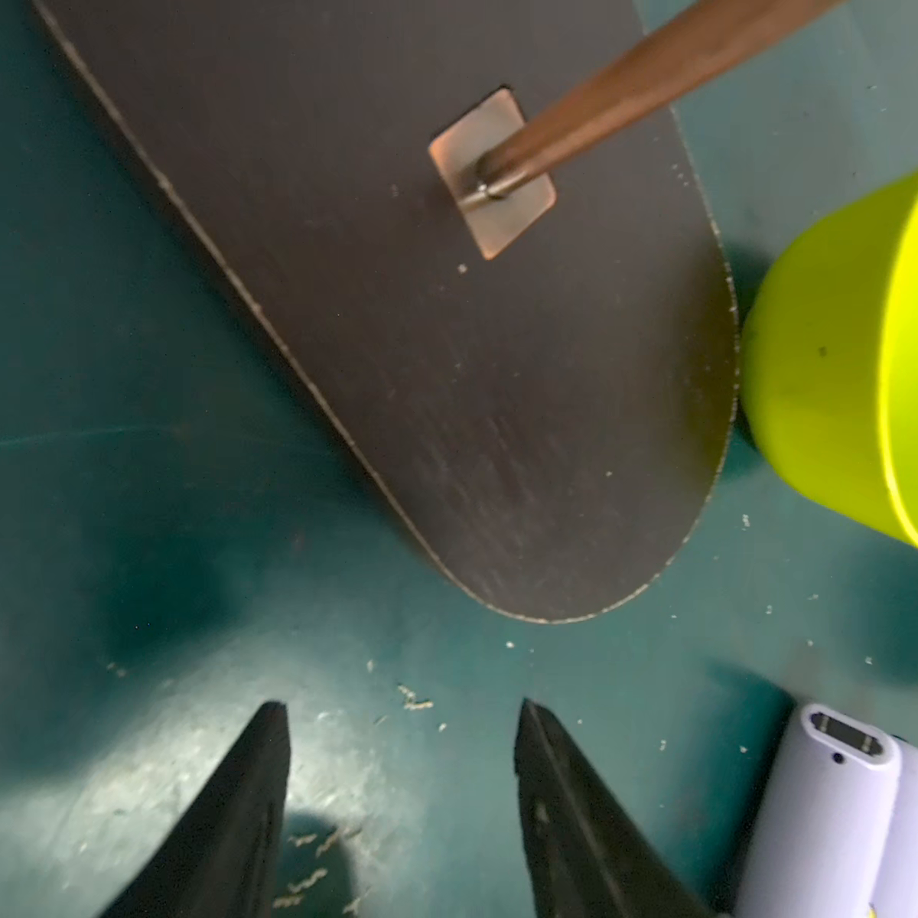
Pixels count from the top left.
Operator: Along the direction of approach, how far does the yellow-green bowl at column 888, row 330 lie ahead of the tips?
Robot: 6.8 cm
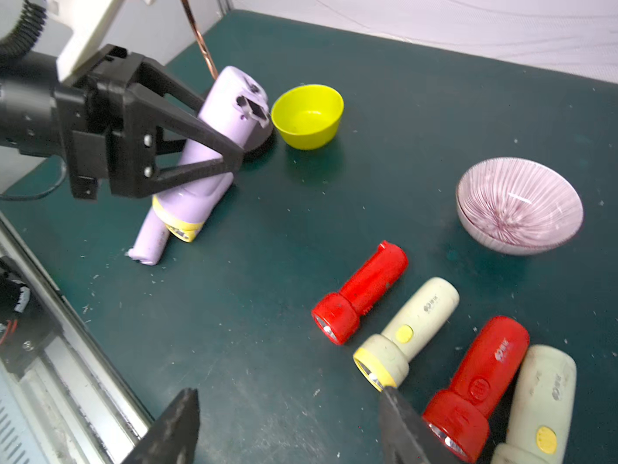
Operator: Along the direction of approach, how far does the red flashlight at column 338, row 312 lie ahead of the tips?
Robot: 17.8 cm
